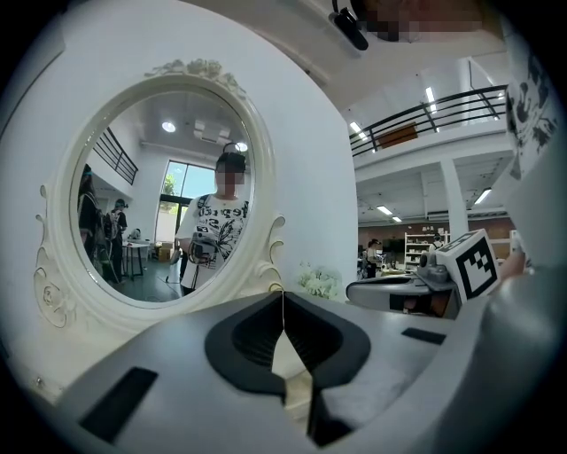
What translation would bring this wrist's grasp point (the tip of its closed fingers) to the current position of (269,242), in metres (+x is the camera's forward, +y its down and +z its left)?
(0.206, -0.018, 0.041)

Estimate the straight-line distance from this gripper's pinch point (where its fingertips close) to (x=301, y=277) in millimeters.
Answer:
264

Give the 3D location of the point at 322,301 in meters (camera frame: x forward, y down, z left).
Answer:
(0.088, 0.054, -0.029)

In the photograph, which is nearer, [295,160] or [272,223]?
[272,223]

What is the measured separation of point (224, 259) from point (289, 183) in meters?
0.28

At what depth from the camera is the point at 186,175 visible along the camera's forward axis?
0.24 meters

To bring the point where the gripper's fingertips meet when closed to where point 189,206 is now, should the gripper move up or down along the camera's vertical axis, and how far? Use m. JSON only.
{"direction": "up", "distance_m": 0.098}

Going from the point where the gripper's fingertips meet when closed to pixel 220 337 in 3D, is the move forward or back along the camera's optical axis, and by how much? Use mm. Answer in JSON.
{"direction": "back", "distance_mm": 63}

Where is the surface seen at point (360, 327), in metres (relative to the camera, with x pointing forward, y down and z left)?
(0.054, 0.051, -0.039)

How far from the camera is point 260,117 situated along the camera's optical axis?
306mm

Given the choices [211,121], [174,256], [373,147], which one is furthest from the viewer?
[373,147]

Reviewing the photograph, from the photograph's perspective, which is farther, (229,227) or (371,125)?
(371,125)

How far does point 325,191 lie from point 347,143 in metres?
0.56

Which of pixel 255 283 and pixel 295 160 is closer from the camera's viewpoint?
pixel 255 283

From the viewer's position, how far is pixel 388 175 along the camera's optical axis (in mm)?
2029

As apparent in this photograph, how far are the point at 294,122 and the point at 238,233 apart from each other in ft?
1.49

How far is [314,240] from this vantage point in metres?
0.46

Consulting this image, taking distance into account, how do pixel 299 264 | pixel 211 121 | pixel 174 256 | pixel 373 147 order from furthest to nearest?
pixel 373 147 > pixel 299 264 > pixel 211 121 > pixel 174 256

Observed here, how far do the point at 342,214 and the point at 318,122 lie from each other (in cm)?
46.4

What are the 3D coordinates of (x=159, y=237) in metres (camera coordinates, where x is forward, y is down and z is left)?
(0.207, 0.019, 0.244)

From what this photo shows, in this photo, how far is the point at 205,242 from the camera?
0.26 m

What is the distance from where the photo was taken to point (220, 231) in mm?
275

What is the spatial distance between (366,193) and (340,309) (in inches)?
156.99

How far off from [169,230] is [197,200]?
0.08 m

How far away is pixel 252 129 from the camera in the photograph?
297 millimetres

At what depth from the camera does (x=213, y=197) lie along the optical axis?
276 millimetres

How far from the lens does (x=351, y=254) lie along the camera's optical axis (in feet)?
2.20
